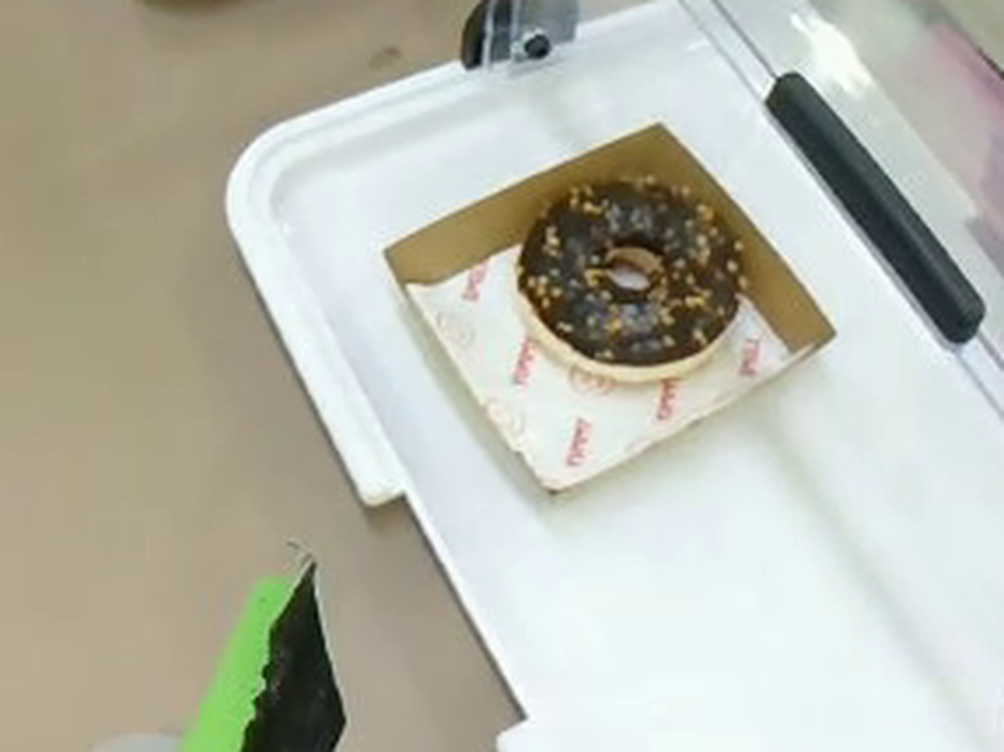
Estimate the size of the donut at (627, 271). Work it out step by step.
Physical size ≈ 9.2 cm
Edges: (519, 279), (743, 279)
Apparent size = 743 − 519 = 224 px
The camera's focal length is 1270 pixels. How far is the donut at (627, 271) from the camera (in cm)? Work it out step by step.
Distance from the camera = focal length × physical size / apparent size = 1270 × 9.2 / 224 = 52.2 cm
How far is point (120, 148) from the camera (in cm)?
55.6
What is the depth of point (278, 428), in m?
0.494
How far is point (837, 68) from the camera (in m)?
0.388
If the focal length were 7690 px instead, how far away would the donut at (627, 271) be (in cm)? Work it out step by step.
Distance from the camera = focal length × physical size / apparent size = 7690 × 9.2 / 224 = 315.8 cm
